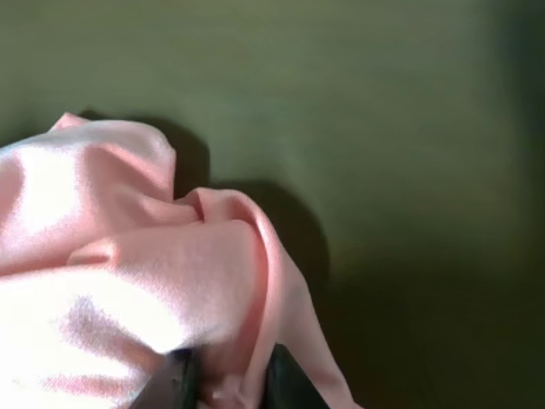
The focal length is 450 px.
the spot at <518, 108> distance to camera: 0.10m
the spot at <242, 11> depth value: 0.11m
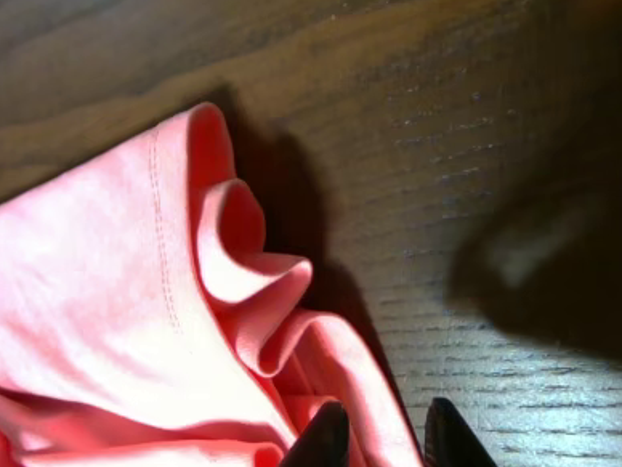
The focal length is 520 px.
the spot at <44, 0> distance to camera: 0.18m
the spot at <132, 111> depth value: 0.17m
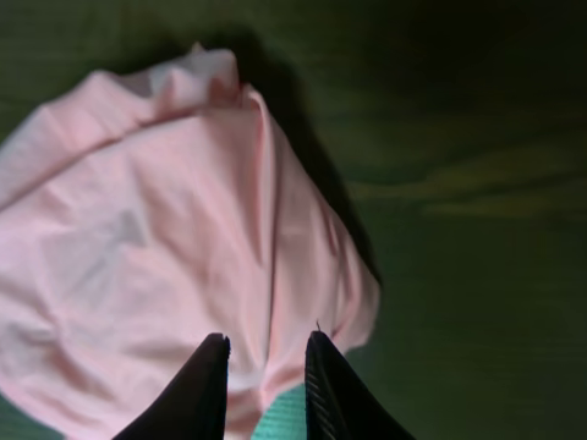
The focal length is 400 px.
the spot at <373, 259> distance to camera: 0.23m
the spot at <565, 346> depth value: 0.23m
